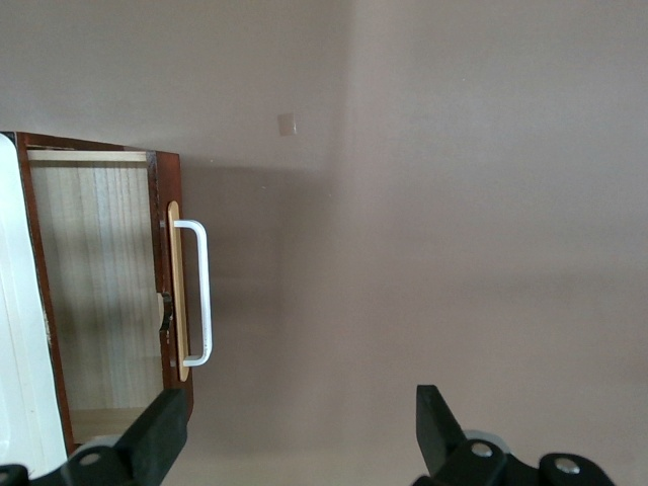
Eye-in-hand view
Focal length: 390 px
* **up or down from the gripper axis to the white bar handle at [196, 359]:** Down.
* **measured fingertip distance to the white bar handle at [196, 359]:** 33 cm.
